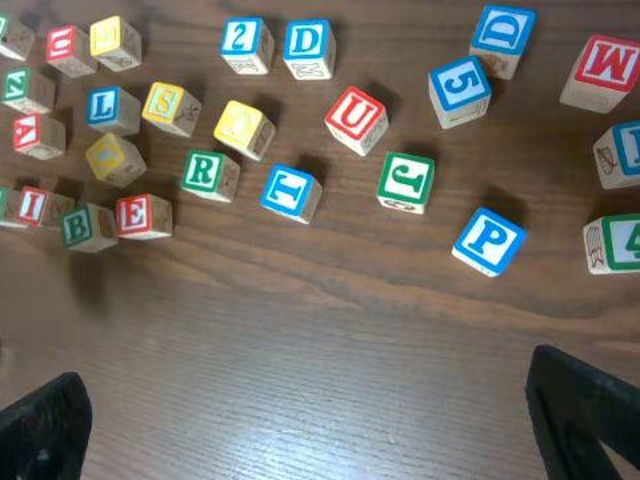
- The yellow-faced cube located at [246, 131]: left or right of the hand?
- Left.
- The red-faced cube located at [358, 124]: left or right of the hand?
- Right.
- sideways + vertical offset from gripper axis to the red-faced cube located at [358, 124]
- 4.1 cm right and 2.1 cm up.
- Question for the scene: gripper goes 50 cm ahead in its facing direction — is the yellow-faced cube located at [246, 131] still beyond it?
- Nope
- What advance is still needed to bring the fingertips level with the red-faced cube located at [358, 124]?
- 21.9 cm forward.
